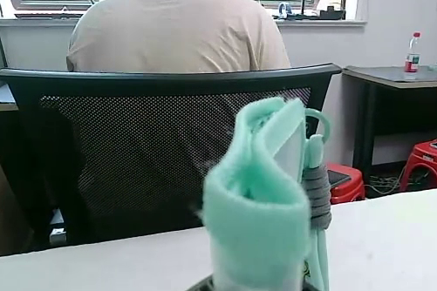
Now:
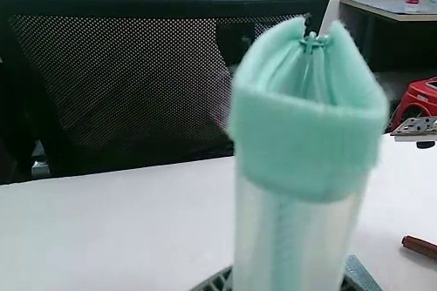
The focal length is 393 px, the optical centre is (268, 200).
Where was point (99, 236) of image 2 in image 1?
out of view
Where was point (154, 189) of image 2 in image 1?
[168, 254]
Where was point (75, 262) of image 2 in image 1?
out of view
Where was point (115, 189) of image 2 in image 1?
[130, 255]
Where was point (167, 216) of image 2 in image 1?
[181, 281]
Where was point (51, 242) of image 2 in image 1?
out of view
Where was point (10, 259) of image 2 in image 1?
out of view
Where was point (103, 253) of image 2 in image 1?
out of view
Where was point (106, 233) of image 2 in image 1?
out of view
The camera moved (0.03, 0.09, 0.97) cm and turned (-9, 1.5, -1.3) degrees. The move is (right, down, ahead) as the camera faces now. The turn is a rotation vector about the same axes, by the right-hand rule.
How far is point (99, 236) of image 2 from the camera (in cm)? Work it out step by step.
In image 1: out of view, so can't triangulate
Depth by eye ≈ 36.0 cm
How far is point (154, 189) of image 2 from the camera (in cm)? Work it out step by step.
In image 1: (168, 254)
Lens distortion: small
Without the rotation = (168, 254) rotated by (9, -1.5, 1.3) degrees = (157, 190)
Disparity in x = 157 - 154 = 3 px, too small to triangulate
Depth by eye ≈ 41.9 cm
